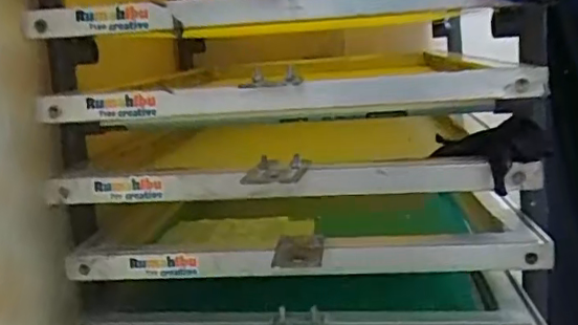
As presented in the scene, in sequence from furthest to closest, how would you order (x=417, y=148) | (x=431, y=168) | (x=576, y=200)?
(x=576, y=200) > (x=417, y=148) > (x=431, y=168)

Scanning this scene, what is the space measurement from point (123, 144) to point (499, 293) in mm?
445

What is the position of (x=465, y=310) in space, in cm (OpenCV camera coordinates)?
(17.6, 14.8, 60.4)

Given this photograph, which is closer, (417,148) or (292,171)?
(292,171)

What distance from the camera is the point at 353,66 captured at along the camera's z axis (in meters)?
1.27

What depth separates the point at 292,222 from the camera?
76.0 centimetres

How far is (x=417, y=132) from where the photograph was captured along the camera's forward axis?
0.82m

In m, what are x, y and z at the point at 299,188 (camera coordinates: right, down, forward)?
(0.010, 0.023, 0.537)

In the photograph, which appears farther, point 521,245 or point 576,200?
point 576,200

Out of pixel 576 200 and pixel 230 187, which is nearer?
pixel 230 187

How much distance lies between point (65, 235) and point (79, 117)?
0.572 feet

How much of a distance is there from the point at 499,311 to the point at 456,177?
0.16 metres

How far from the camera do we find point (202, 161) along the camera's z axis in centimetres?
75.5

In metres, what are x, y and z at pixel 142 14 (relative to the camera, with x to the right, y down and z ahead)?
(-0.131, -0.133, 0.541)

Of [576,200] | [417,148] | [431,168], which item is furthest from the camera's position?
[576,200]

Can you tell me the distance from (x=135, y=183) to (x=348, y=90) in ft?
0.72

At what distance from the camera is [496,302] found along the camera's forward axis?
1.989 feet

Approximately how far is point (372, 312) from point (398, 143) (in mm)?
300

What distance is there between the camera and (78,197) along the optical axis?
1.920 feet

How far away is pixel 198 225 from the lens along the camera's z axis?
75.2 centimetres

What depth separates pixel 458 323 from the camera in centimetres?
57.9

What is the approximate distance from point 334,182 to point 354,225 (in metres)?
0.23

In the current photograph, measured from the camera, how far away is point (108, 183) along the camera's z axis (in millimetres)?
579
